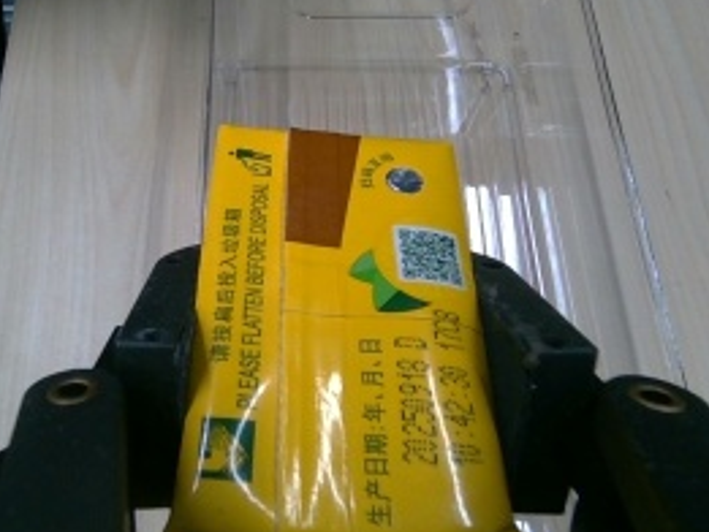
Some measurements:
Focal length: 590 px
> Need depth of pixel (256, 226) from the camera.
From the lens, pixel (256, 226) is about 89 mm away.
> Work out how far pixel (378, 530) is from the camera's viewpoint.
Pixel (378, 530) sits 70 mm from the camera.
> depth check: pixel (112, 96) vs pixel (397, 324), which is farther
For pixel (112, 96) versus pixel (397, 324), the deeper object is pixel (112, 96).
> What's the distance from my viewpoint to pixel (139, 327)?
The estimated depth of pixel (139, 327) from the camera is 73 mm.
